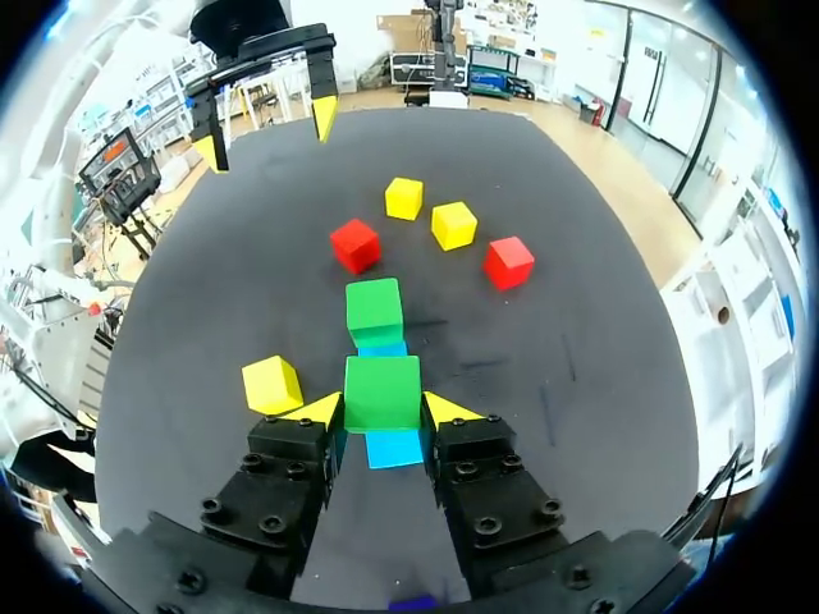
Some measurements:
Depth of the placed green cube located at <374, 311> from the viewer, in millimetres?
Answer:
147 mm
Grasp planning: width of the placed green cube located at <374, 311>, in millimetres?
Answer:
30 mm
